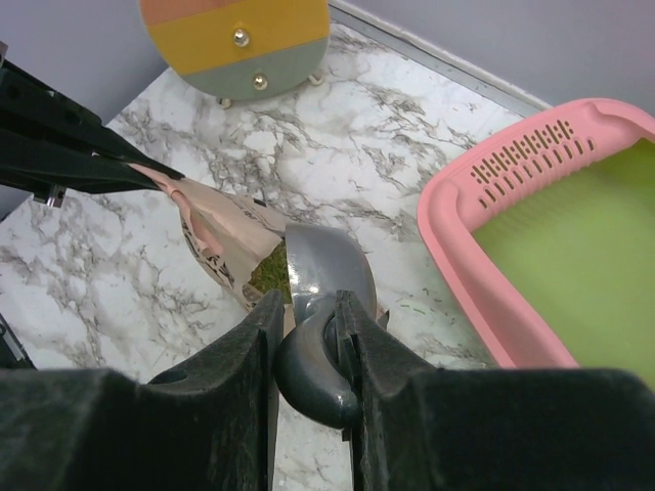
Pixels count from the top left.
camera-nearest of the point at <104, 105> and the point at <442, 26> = the point at <442, 26>
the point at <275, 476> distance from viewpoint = 17.6 inches
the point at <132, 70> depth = 28.0 inches
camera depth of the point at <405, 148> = 22.2 inches
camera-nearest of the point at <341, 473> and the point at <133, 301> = the point at <341, 473>
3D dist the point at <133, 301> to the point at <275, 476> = 11.9 inches
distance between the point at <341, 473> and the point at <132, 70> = 28.5 inches
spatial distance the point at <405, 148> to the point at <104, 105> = 21.3 inches
